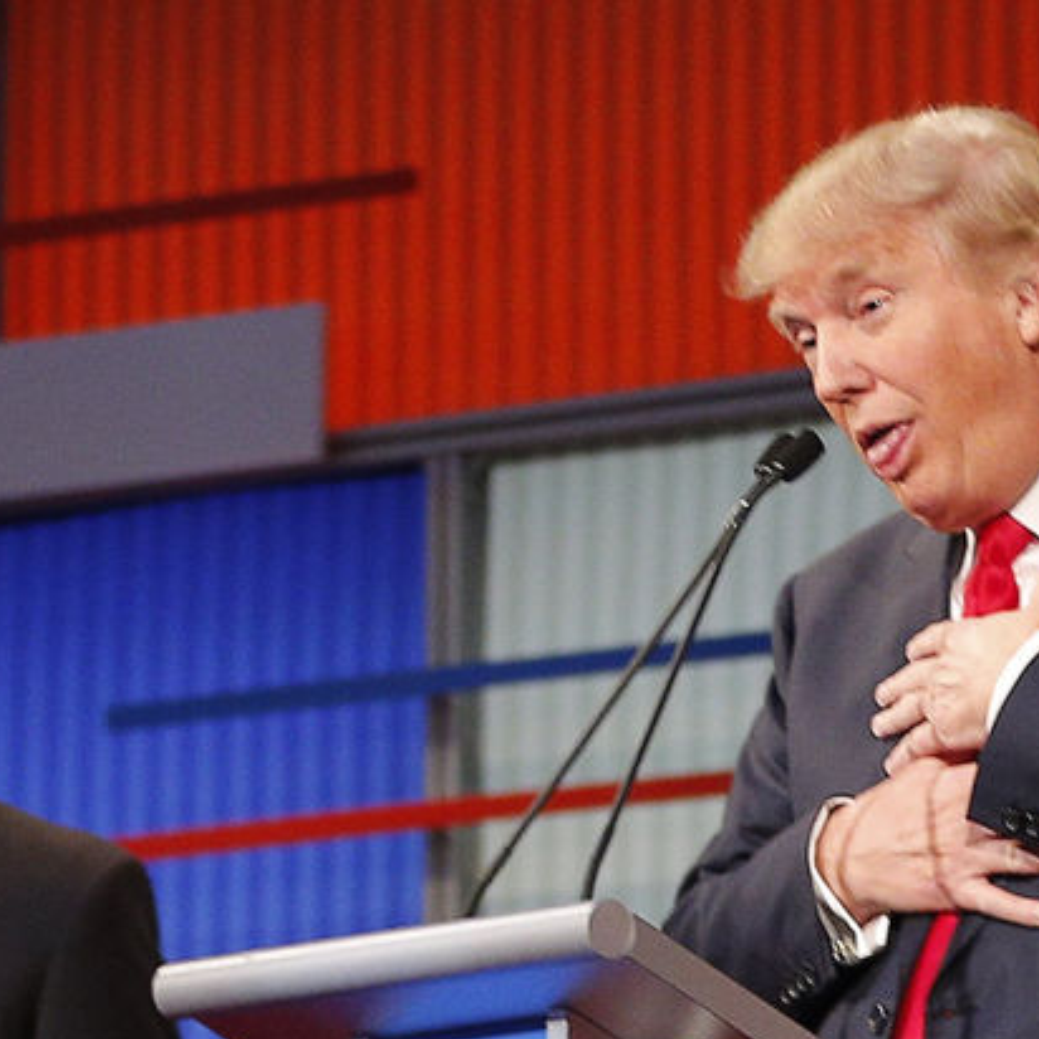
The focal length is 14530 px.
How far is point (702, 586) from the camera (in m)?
8.684
